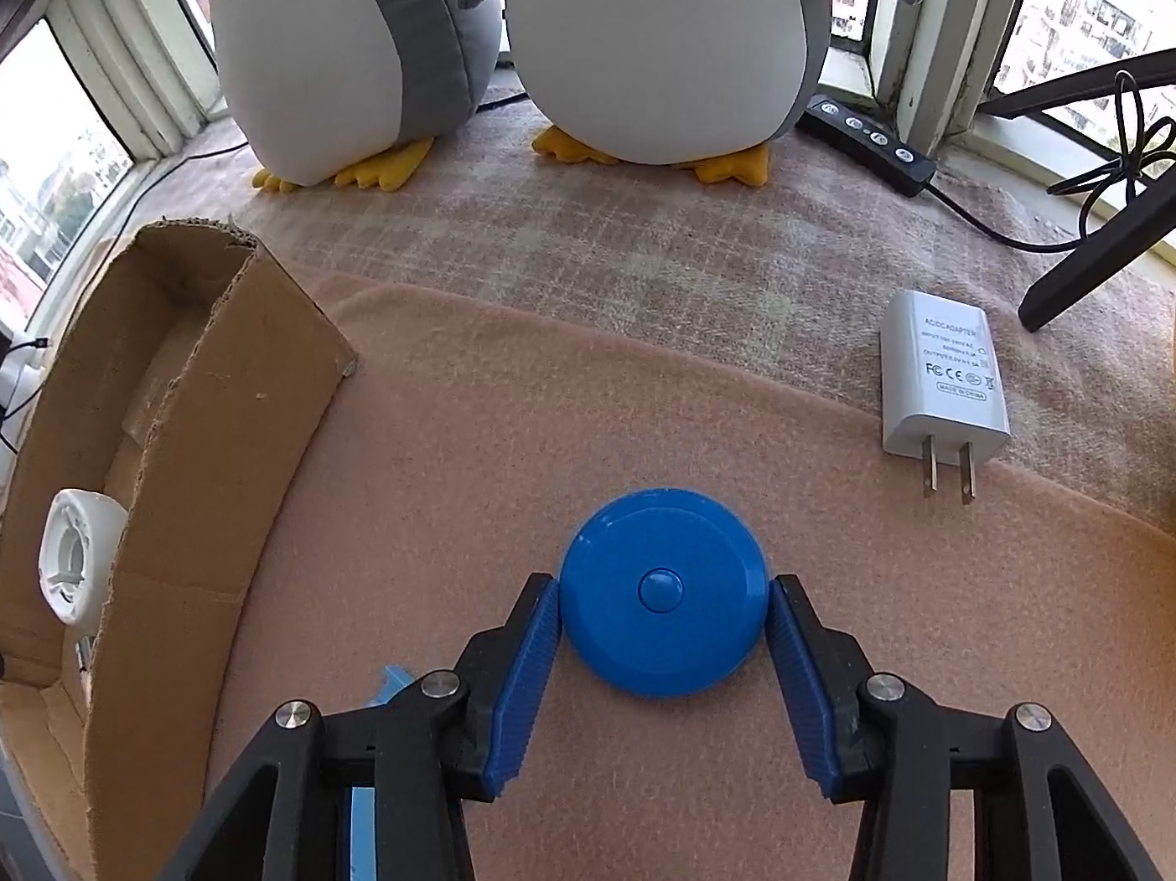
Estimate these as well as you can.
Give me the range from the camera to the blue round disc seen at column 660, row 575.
Estimated at 0.115 m.
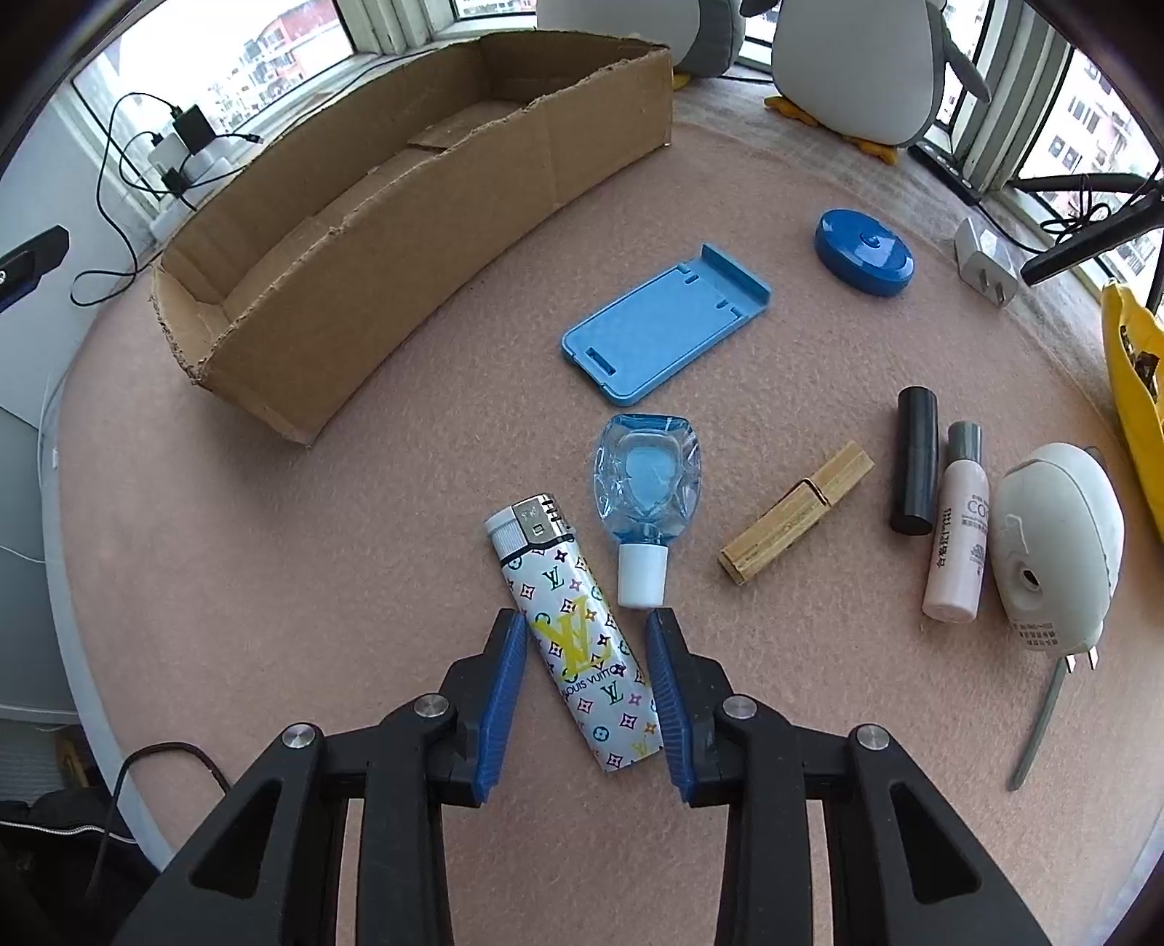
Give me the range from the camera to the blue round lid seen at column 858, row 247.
Estimated at 0.144 m.
